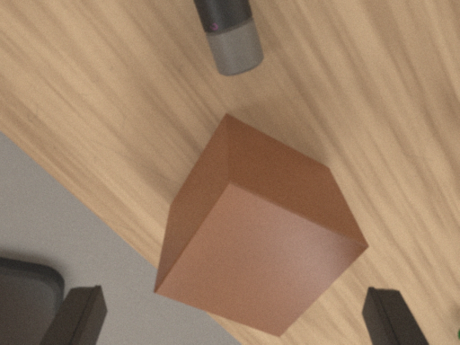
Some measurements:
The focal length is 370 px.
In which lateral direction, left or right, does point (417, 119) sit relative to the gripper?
Right
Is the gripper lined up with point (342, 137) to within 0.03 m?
No
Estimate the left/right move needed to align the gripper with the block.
0.006 m to the right
